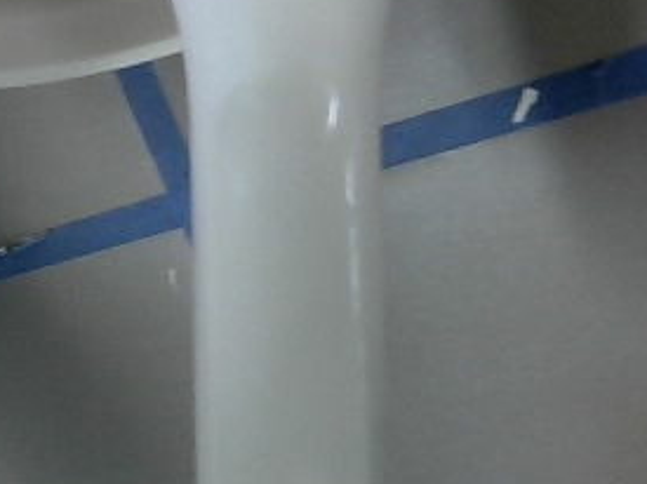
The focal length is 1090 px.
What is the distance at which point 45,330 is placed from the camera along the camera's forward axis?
29.3cm

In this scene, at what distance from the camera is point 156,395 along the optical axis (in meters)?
0.29

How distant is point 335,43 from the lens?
0.12 m

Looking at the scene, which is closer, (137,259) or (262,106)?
(262,106)

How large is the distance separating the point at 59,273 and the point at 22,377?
0.124 feet

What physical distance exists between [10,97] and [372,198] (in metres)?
0.16

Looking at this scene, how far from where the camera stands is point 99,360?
0.29 m

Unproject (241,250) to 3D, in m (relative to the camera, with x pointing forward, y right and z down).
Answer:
(0.127, -0.010, 0.001)

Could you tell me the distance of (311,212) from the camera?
12.6 cm

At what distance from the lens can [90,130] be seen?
26.3 cm

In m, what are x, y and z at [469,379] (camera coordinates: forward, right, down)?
(0.270, 0.035, 0.033)

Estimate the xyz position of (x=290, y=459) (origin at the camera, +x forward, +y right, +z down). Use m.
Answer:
(0.129, -0.004, 0.025)

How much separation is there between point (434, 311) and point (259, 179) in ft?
0.47

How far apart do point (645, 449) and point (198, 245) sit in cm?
17.1

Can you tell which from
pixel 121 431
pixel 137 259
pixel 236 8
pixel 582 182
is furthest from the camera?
pixel 121 431

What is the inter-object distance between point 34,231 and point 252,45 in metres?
0.17

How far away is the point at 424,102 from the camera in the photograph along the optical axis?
0.794 ft

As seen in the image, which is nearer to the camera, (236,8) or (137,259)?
(236,8)

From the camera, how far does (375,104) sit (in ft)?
0.43

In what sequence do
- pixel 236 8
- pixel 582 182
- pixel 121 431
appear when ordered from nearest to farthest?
pixel 236 8
pixel 582 182
pixel 121 431

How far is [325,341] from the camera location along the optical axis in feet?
0.42

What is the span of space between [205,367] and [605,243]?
0.14m
